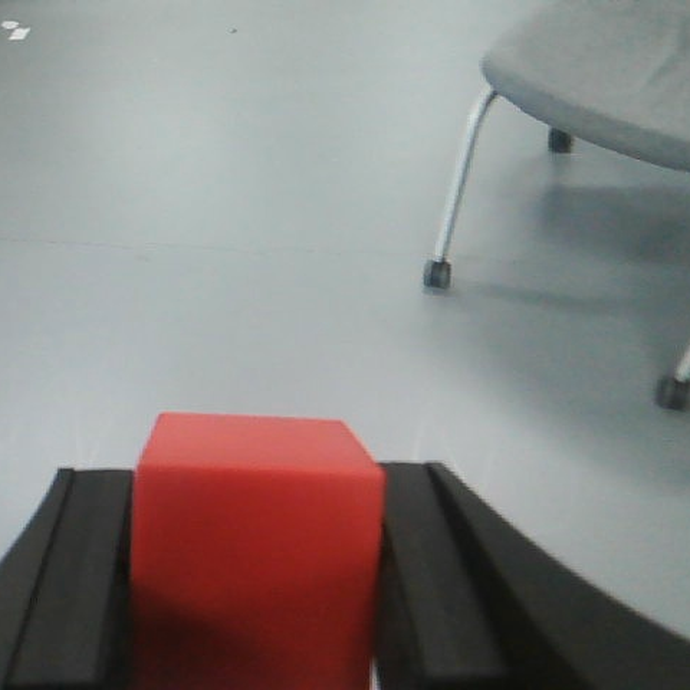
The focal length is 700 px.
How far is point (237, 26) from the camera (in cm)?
312.2
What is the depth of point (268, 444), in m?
0.103
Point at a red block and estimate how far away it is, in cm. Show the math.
Location: (259, 509)
Edges: (133, 551), (377, 557)
Apparent size = sqrt((377 - 133)^2 + (557 - 551)^2) = 244 px
True size ≈ 3.3 cm
Depth = focal length * true size / apparent size = 700 * 3.3 / 244 = 9.5 cm
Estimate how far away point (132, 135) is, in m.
1.968
